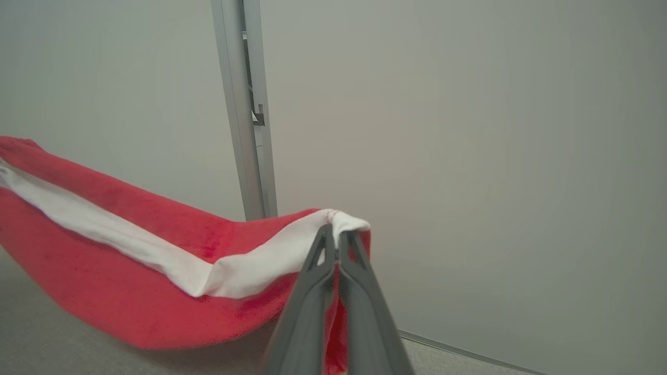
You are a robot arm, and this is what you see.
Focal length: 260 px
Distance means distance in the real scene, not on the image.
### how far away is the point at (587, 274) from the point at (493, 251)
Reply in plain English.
12.8 cm or so.

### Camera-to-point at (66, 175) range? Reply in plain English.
Around 16.0 cm.

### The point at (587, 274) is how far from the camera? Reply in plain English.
The point at (587, 274) sits about 35.8 cm away.

